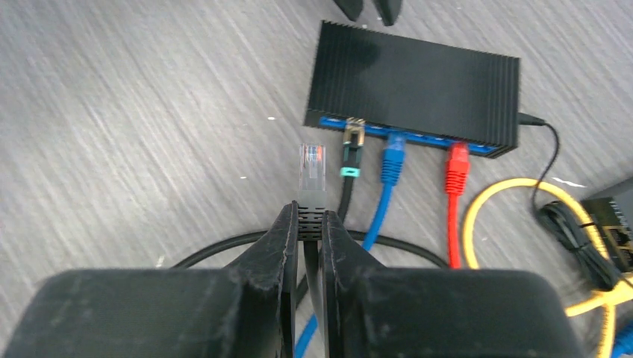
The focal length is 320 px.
**Guess how far pixel column 459, row 89 is from the lens. Use inches. Round it.**
8

**How far is pixel column 552, row 89 from me, looking through this camera (inches)? Round it.**
10

**what is distance of pixel column 220, row 19 to the camera
Use inches. Round it.**
9

**Depth to pixel column 454, row 169, please. Use inches. Round it.**
8

**How far is pixel column 51, row 159 from where the picture was taken (inches)? Round it.**
8

